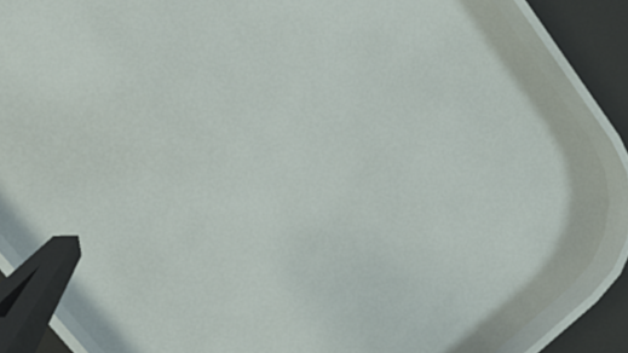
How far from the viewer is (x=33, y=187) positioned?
177 mm

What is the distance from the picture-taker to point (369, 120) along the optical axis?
19.0cm

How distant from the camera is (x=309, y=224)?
0.621 feet

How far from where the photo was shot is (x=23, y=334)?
0.106 meters

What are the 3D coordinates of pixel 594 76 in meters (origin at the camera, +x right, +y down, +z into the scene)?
(0.077, -0.027, 0.203)

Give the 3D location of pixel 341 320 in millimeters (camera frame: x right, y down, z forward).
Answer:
(7, 37, 193)

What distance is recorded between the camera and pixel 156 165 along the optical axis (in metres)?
0.182

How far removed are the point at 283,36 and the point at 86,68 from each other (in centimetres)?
4.8

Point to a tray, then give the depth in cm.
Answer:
(275,155), 18.7 cm

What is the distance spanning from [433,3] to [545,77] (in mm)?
36

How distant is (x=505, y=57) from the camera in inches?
7.69

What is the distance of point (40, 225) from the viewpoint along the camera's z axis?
0.178 metres

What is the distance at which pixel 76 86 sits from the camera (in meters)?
0.177

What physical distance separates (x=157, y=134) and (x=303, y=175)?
3.7 cm
